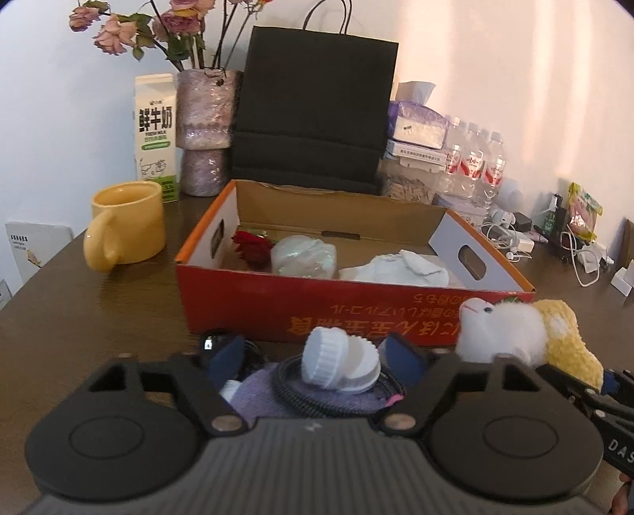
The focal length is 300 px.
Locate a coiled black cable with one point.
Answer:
[293, 392]

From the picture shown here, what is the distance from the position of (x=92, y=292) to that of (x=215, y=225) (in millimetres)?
162

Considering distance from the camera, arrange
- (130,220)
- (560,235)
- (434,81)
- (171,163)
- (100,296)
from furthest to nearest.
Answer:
1. (560,235)
2. (434,81)
3. (171,163)
4. (130,220)
5. (100,296)

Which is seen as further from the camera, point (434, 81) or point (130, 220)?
point (434, 81)

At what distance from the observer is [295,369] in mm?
183

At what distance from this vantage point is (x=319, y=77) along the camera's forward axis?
0.42m

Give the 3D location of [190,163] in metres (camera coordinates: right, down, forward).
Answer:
(-0.233, -0.190, 0.497)

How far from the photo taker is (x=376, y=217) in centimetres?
43.2

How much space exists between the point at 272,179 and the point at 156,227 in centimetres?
24.6

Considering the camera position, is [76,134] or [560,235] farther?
[560,235]

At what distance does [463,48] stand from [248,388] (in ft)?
2.39

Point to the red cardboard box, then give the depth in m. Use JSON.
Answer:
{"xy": [357, 313], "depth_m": 0.228}

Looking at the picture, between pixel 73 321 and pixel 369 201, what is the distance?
0.41m

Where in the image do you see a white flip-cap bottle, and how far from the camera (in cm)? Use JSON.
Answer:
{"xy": [337, 357], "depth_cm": 16.8}

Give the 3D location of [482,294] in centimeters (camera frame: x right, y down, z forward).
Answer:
(14.6, 2.7, 22.8)

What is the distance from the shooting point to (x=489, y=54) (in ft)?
1.51

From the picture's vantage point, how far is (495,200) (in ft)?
1.99

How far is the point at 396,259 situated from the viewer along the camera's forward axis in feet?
0.99

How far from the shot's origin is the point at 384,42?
0.38 m

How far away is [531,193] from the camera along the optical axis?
630 millimetres
